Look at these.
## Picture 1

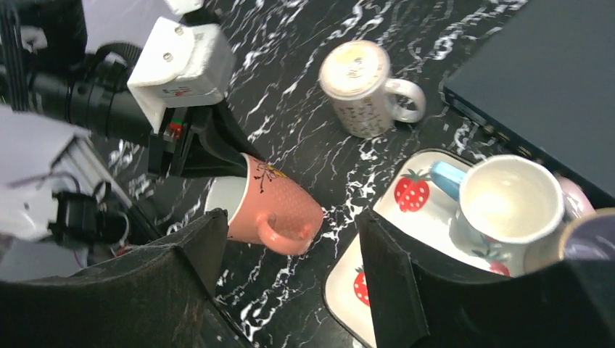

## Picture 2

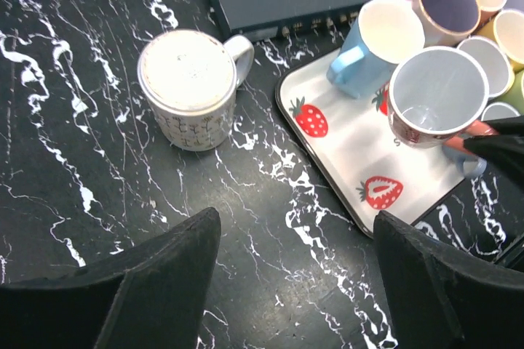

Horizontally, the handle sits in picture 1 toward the right.
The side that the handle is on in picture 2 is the right.
